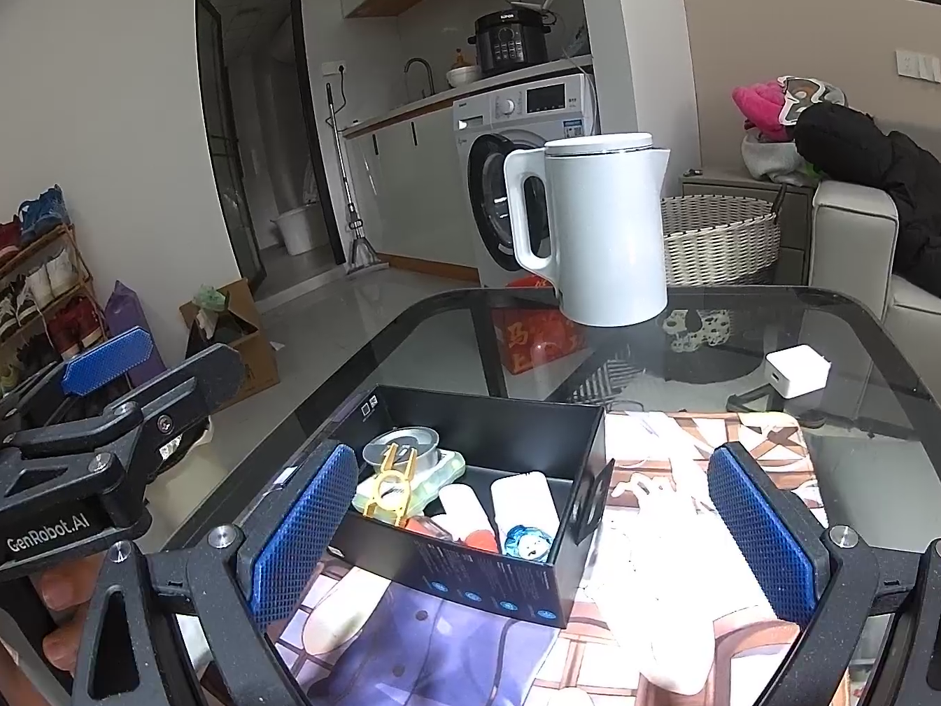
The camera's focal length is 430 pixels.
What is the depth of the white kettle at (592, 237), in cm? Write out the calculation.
Real size ≈ 22.3 cm
Edges: (584, 136), (600, 327)
Apparent size = √((600 − 584)² + (327 − 136)²) = 192 px
Distance from the camera = focal length × real size ÷ apparent size = 430 × 22.3 ÷ 192 = 49.9 cm
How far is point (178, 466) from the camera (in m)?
0.58
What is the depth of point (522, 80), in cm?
128.5
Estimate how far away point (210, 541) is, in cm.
5.9
